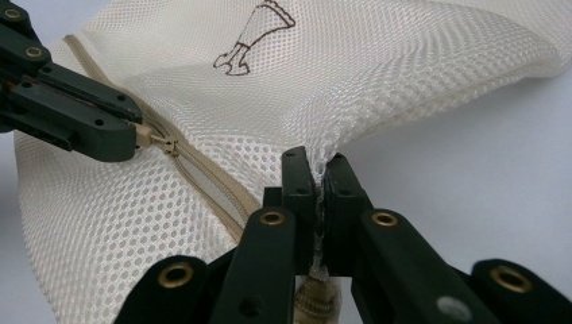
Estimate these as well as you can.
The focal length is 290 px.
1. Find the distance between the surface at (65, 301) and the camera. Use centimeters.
10.7 centimeters.
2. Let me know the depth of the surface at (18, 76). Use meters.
Around 0.130 meters.
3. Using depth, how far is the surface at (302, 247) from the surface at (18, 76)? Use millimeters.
I'd say 147 millimeters.
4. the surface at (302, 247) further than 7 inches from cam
nope
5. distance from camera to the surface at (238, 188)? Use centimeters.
10.7 centimeters from the camera.
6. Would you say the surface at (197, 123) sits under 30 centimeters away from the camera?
yep
